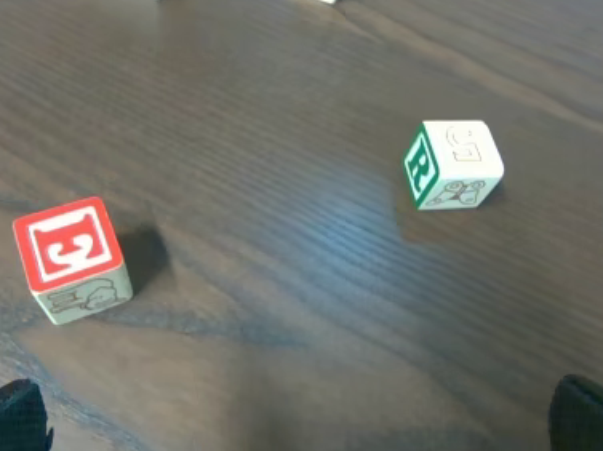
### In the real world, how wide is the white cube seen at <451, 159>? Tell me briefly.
Roughly 0.042 metres.

